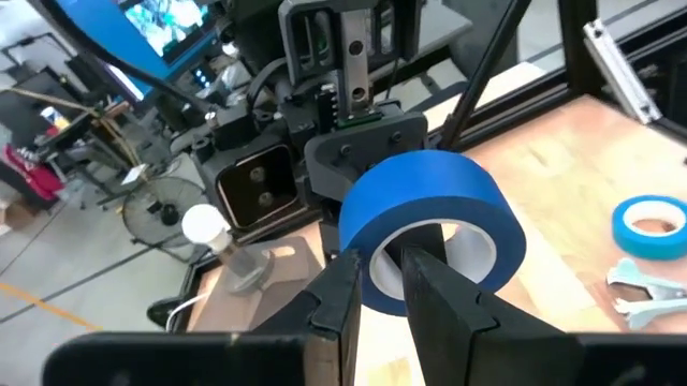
To be level with the blue tape roll at pixel (647,246), the gripper must still advance 0.181 meters.
The blue tape roll at pixel (647,246) is positioned to the gripper's right.
